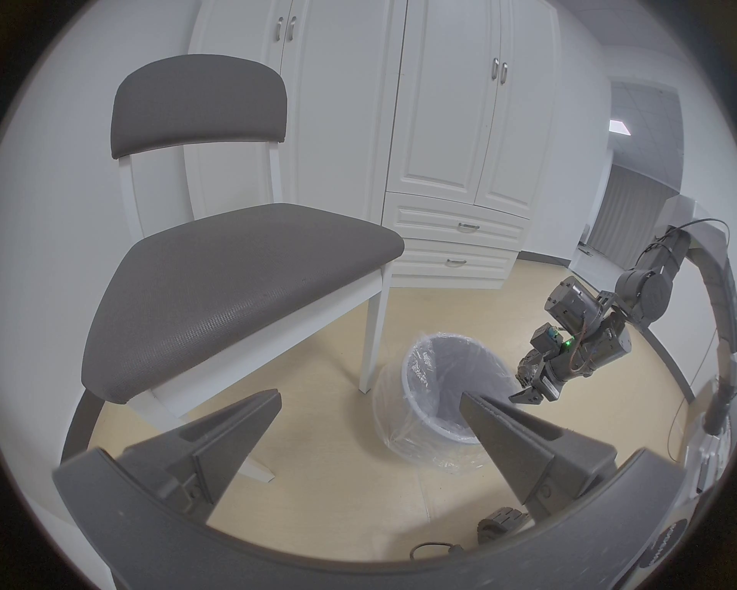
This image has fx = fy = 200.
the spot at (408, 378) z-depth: 13in.
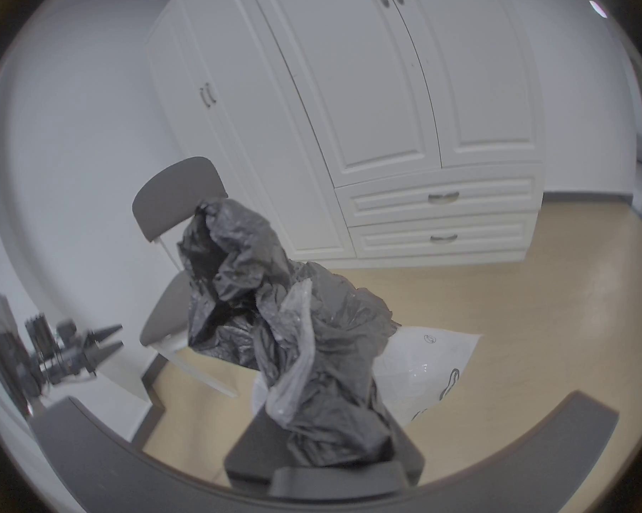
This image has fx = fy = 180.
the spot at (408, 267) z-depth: 33in.
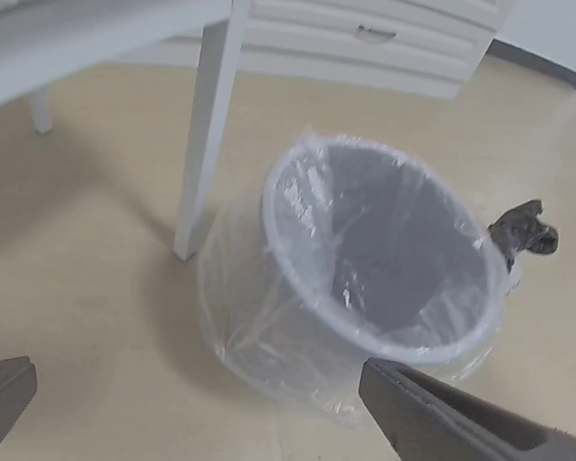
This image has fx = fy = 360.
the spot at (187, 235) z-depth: 18in.
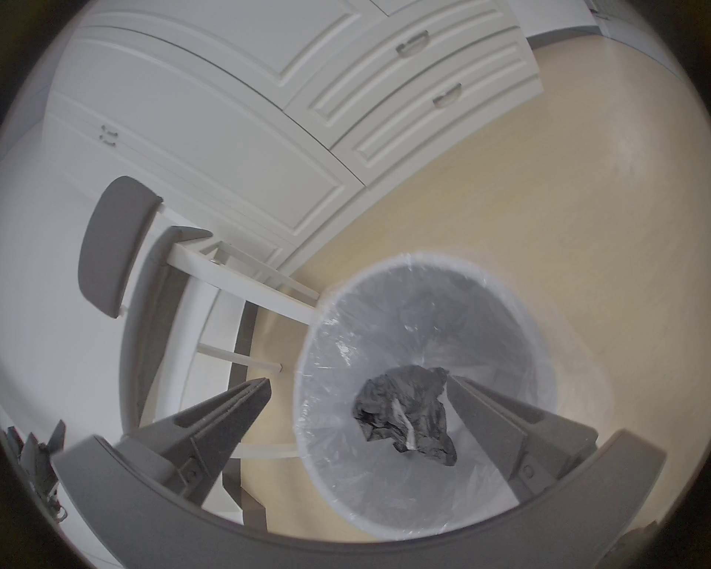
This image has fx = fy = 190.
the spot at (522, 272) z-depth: 11in.
